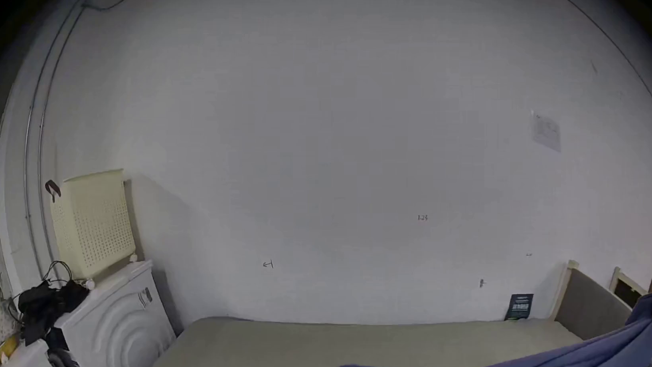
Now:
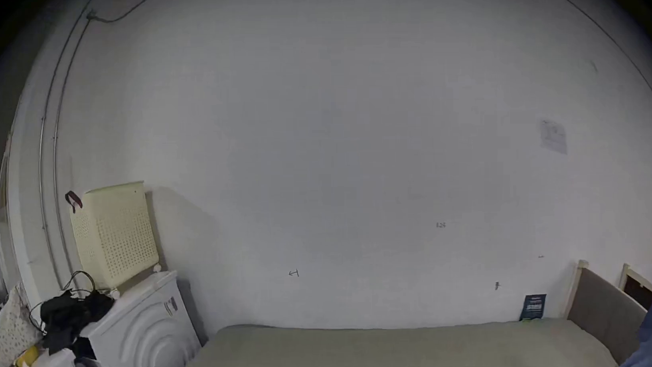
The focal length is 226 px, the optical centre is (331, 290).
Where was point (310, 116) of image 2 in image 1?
[290, 103]
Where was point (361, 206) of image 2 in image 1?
[339, 196]
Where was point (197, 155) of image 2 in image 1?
[176, 143]
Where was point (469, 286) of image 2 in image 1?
[452, 283]
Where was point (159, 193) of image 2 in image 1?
[138, 181]
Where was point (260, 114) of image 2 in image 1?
[240, 101]
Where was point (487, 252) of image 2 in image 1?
[472, 247]
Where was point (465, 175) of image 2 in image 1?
[451, 166]
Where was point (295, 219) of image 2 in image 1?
[270, 208]
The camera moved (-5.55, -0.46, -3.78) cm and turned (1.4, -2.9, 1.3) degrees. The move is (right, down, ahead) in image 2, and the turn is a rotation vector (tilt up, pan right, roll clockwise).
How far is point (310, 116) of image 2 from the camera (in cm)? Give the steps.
Match in image 1: (290, 103)
Lens distortion: too large to triangulate
Depth by eye ≈ 71.2 cm
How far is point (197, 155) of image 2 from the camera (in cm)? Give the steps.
Match in image 1: (176, 143)
Lens distortion: too large to triangulate
Depth by eye ≈ 80.3 cm
